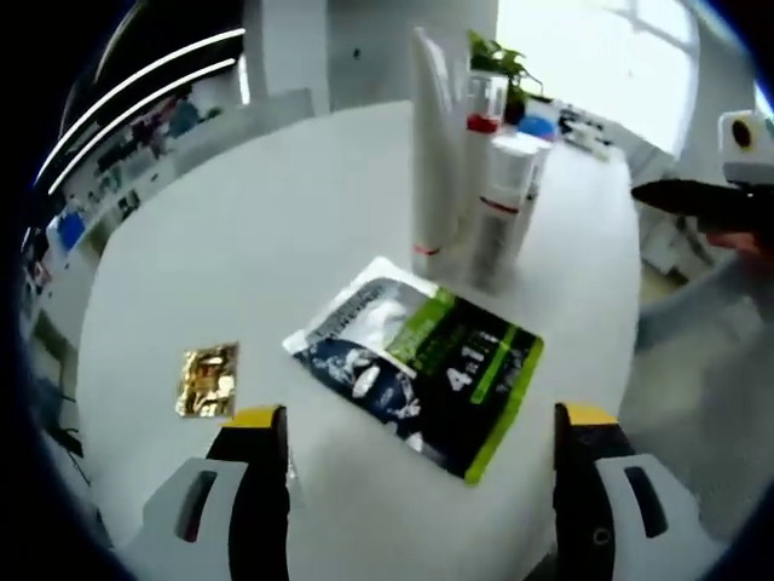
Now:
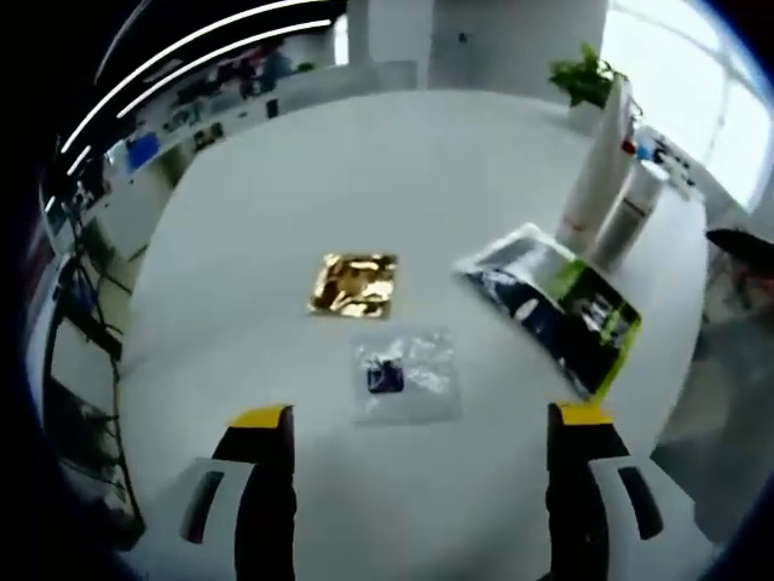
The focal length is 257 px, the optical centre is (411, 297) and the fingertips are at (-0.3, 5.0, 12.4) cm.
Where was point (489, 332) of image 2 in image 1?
[323, 418]
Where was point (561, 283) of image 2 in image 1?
[415, 333]
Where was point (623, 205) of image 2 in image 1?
[482, 205]
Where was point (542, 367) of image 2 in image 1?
[389, 453]
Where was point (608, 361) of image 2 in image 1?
[491, 420]
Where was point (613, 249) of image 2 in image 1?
[486, 265]
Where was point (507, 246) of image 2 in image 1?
[349, 299]
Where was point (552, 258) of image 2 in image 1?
[404, 301]
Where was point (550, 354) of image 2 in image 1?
[398, 436]
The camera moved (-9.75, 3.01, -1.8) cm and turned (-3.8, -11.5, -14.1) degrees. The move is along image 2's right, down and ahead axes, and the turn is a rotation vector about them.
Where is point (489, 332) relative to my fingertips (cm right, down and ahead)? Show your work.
Match in image 1: (323, 418)
Lens distortion: too large to triangulate
Estimated depth: about 17.5 cm
Right of the camera: about 5.5 cm
Down from the camera: about 2.4 cm
Offset = (right, down, depth) - fingertips = (5.5, 2.4, 17.5) - (-0.3, 5.0, 12.4) = (5.8, -2.6, 5.1) cm
Would the fingertips close on that exact spot? no
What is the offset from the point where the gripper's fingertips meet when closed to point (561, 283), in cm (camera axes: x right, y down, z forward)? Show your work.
Match in image 1: (415, 333)
Lens distortion: too large to triangulate
Estimated depth: about 19.7 cm
Right of the camera: about 13.2 cm
Down from the camera: about -1.2 cm
Offset = (right, down, depth) - fingertips = (13.2, -1.2, 19.7) - (-0.3, 5.0, 12.4) = (13.5, -6.2, 7.3) cm
Would the fingertips close on that exact spot? no
